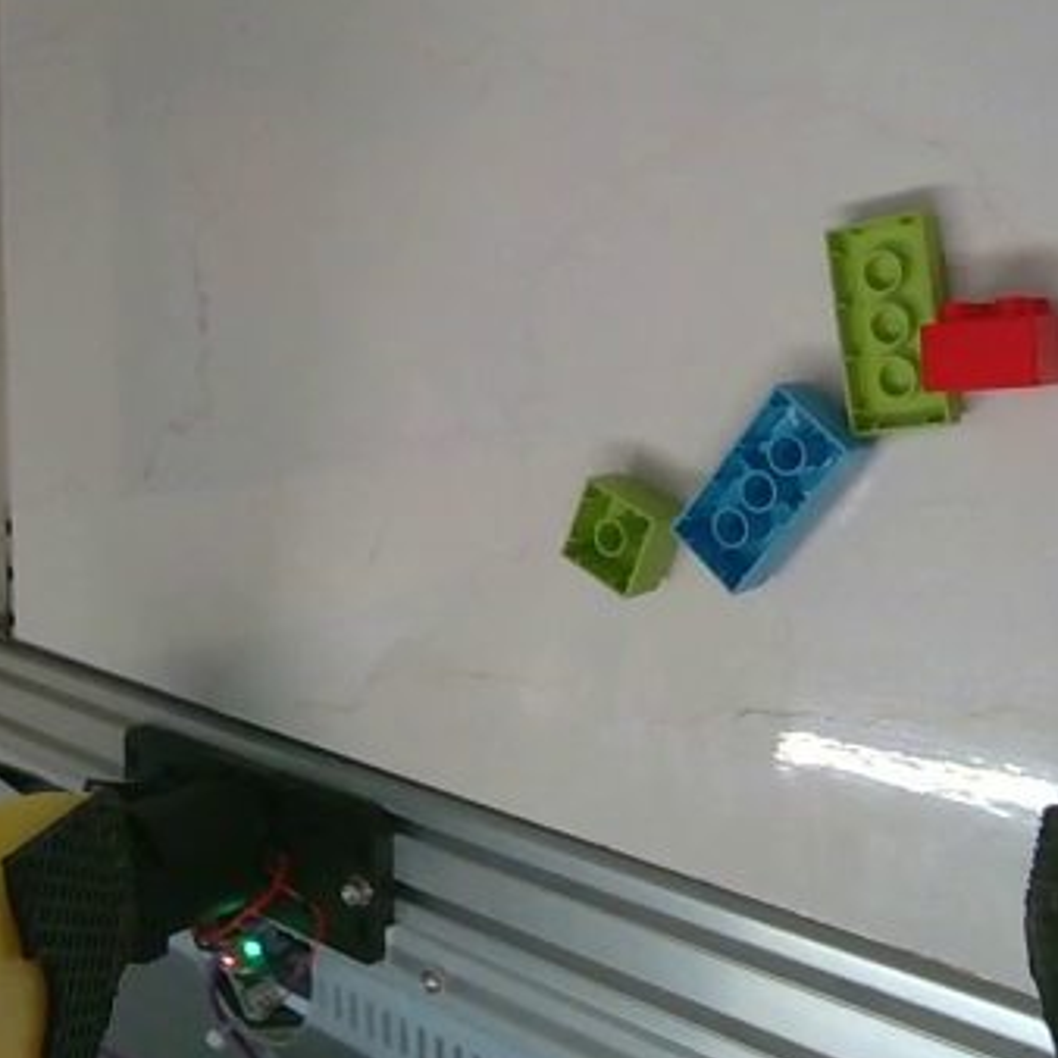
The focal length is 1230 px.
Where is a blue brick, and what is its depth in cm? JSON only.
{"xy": [796, 455], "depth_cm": 39.0}
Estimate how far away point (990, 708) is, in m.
0.367
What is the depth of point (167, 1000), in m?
0.666
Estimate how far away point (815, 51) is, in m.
0.389
